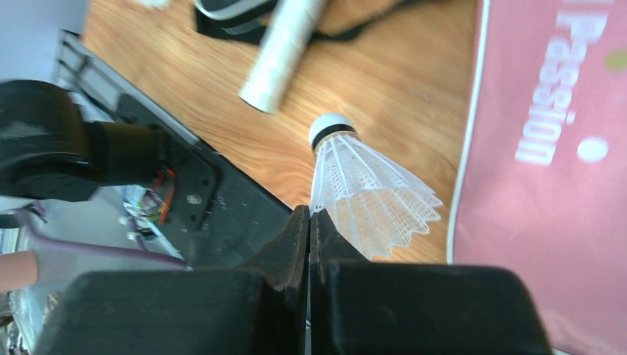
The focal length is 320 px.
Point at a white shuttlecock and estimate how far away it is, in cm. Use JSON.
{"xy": [366, 188], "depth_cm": 14.5}
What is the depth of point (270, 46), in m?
0.221
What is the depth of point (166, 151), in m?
0.320
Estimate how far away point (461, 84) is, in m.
0.184
